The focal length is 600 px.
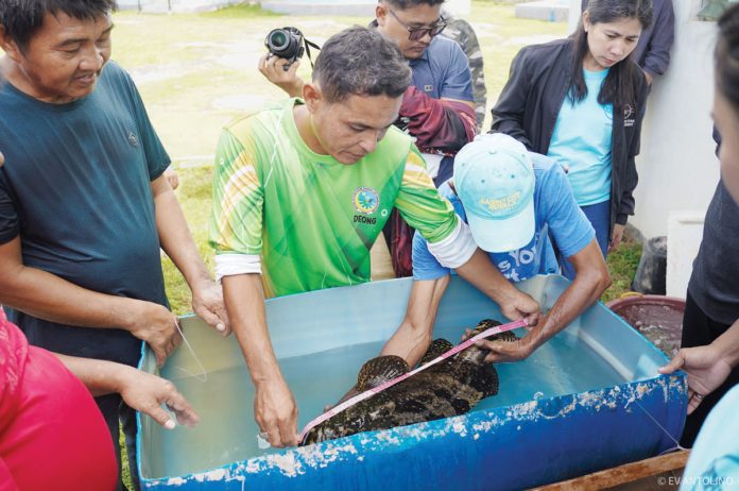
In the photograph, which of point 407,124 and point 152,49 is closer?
point 407,124

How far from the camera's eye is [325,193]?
2332 mm

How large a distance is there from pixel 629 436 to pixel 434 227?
102cm

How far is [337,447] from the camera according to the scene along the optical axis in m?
1.66

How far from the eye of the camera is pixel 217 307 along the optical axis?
2.28m

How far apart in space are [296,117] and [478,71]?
8.53ft

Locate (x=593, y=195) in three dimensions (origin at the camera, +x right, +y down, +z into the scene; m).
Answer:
(1.31, -0.30, 3.53)

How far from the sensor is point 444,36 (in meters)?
3.79

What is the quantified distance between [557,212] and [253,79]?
383 inches

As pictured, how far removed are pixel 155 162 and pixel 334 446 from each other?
4.91ft

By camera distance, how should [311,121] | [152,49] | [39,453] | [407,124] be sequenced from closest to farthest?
1. [39,453]
2. [311,121]
3. [407,124]
4. [152,49]

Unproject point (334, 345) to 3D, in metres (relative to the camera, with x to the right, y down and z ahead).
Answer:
(-0.15, 0.43, 2.59)

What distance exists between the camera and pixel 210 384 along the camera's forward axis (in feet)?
7.97

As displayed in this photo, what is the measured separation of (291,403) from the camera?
1979mm

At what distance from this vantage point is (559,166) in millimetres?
2549

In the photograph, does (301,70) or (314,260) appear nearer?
(314,260)

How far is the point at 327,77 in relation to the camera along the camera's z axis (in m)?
2.06

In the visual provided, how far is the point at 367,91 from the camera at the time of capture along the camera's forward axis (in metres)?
2.01

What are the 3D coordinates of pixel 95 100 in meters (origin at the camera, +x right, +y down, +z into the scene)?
(-0.97, -0.51, 2.14)

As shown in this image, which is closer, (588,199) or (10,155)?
(10,155)

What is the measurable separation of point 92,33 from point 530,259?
1932mm

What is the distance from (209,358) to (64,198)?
0.83m

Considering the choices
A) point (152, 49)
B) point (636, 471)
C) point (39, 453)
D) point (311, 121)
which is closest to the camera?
point (39, 453)
